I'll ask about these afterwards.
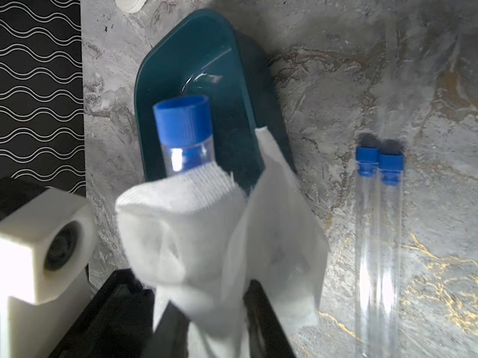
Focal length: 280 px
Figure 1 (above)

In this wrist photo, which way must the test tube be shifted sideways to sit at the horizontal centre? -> left
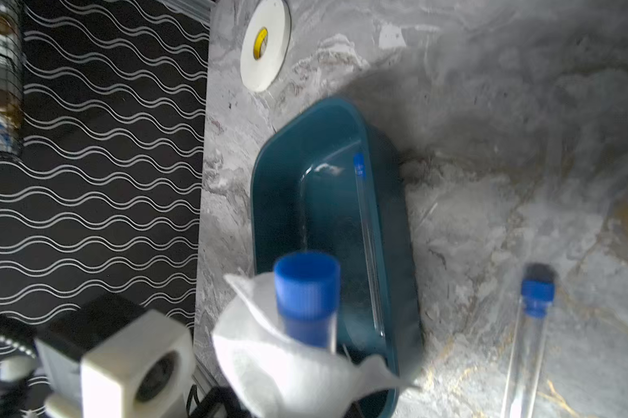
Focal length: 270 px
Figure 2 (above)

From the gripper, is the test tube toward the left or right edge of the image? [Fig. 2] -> right
